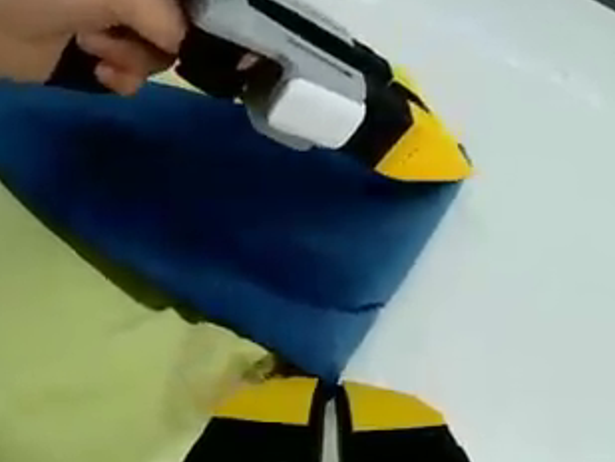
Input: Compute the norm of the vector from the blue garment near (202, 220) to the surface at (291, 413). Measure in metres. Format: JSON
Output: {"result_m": 0.087}
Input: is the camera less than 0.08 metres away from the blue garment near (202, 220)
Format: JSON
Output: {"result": false}
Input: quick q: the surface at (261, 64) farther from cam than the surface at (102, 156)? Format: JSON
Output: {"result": false}
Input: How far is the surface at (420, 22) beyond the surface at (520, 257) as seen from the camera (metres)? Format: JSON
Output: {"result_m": 0.167}
